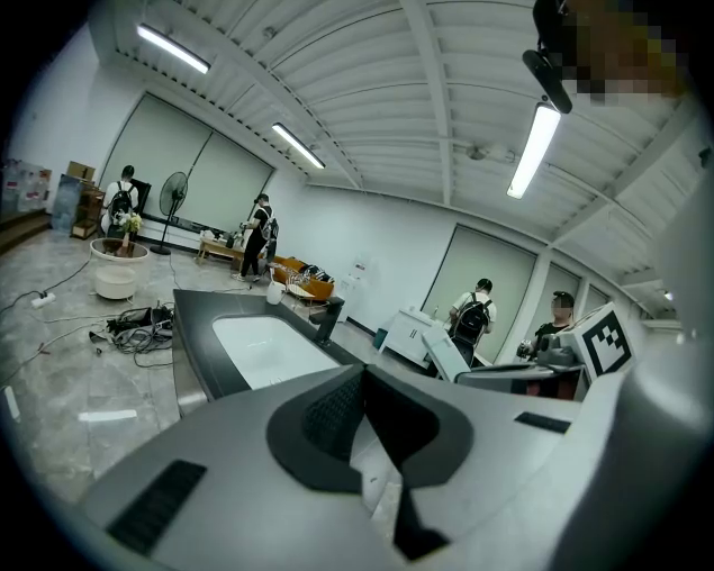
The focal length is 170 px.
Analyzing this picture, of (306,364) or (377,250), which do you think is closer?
(306,364)

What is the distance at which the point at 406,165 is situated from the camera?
7.671 feet

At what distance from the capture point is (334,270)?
365.6 centimetres

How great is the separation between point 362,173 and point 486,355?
4.132m

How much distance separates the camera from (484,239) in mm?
2499

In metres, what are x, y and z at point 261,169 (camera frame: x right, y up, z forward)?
(-2.389, 2.891, 3.404)

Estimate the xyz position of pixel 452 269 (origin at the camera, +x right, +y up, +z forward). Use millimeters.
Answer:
(1664, 283, 2712)

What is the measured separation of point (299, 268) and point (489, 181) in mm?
3775

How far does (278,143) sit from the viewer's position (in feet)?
9.737

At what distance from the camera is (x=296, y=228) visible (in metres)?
4.332

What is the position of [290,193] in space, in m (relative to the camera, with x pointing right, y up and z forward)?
(-1.839, 2.530, 4.177)

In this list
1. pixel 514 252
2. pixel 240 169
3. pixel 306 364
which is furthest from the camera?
pixel 240 169

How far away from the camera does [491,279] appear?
7.879 feet

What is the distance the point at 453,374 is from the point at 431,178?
307.2 centimetres

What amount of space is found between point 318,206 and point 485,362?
4709 mm

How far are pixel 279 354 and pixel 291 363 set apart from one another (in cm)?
6.4

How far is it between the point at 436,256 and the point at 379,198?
1743mm

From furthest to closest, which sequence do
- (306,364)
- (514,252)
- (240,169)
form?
(240,169)
(514,252)
(306,364)

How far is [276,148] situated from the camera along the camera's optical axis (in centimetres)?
324.3

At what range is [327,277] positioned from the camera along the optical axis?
356.7 cm

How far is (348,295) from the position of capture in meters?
3.020

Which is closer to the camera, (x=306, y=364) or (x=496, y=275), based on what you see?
(x=306, y=364)
